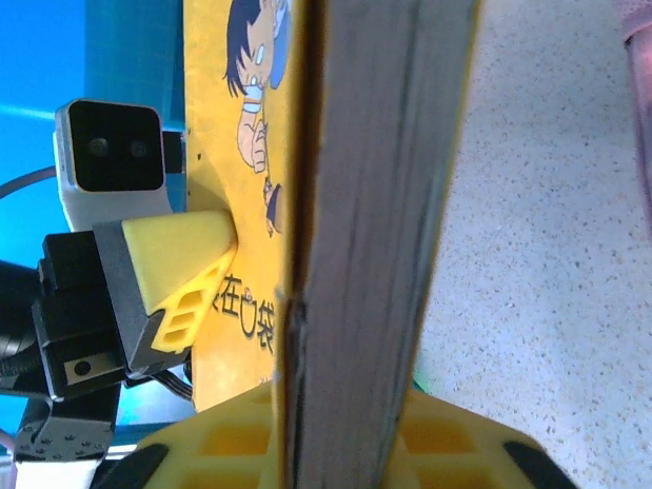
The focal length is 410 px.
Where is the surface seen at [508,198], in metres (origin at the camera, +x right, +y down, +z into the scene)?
(0.159, -0.040, 0.358)

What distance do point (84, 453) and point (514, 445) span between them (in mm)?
303

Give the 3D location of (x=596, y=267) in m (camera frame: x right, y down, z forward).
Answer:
(0.184, 0.015, 0.276)

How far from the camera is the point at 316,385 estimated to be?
0.166 ft

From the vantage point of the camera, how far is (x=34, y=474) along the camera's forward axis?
27.9cm

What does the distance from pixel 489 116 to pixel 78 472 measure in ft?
1.46

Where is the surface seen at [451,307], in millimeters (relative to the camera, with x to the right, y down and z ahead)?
(128, 64, 421)

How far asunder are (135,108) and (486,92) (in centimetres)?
32.4

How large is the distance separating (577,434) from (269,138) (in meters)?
0.30

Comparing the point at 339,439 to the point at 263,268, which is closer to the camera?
the point at 339,439

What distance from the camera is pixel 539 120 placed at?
331 millimetres

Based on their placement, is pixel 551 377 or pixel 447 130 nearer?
pixel 447 130

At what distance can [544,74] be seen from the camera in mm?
330

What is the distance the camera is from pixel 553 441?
0.976 feet

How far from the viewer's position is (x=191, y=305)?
0.483 feet

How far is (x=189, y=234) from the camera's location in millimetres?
137

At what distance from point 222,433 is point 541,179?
1.076 feet

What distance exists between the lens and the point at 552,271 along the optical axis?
1.018 ft

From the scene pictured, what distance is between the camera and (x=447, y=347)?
1.389 ft

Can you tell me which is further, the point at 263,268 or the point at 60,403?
the point at 60,403

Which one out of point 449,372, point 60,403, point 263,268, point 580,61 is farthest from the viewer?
point 449,372

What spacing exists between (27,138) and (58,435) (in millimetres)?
451

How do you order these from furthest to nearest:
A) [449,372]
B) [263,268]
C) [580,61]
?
[449,372], [580,61], [263,268]
